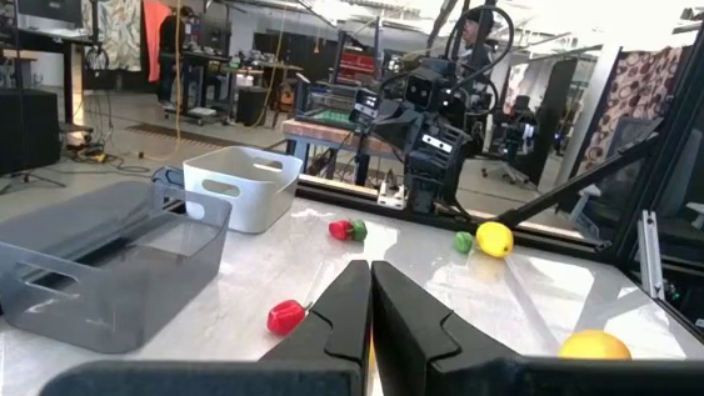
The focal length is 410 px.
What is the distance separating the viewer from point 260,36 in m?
4.513

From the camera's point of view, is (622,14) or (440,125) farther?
(622,14)

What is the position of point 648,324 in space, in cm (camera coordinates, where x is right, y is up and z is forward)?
(38.9, -16.6, 53.7)

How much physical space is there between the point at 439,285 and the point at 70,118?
4060mm

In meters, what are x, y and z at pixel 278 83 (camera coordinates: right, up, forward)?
(-0.832, 1.286, 4.548)

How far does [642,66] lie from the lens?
11.916ft

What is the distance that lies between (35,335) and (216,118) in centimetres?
468.7

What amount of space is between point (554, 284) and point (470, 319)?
0.700 feet

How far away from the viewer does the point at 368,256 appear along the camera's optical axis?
22.64 inches

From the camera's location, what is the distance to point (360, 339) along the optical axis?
6.4cm

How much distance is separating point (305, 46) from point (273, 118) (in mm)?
864

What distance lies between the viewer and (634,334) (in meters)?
0.504

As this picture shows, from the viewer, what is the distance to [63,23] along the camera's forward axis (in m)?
3.301

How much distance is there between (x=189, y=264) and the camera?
0.373 meters

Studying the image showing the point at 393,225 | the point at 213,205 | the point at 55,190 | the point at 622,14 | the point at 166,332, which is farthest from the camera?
the point at 622,14

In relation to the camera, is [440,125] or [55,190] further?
[55,190]

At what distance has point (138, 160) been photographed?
3353 mm

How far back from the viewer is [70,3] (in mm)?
3306

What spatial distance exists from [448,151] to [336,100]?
1.945m

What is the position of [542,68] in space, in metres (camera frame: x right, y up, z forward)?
(1.861, 1.275, 4.069)

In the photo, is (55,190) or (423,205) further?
(55,190)

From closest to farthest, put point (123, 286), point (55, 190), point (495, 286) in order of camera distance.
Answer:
point (123, 286), point (495, 286), point (55, 190)

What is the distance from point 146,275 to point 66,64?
4.073 m
